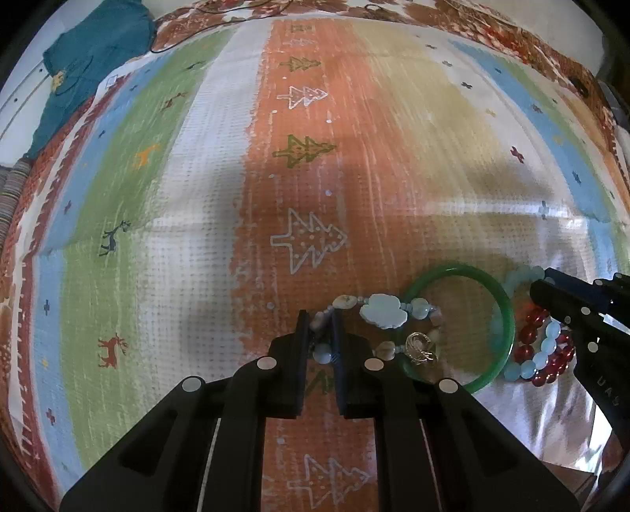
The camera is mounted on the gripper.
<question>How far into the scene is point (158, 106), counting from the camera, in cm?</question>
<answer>18.3</answer>
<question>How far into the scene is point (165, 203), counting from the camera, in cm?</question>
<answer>13.8</answer>
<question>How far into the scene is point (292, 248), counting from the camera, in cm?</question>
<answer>13.1</answer>
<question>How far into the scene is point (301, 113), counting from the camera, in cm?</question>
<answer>16.4</answer>
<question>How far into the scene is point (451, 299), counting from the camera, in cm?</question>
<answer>12.1</answer>
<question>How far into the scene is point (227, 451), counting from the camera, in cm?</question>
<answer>4.2</answer>
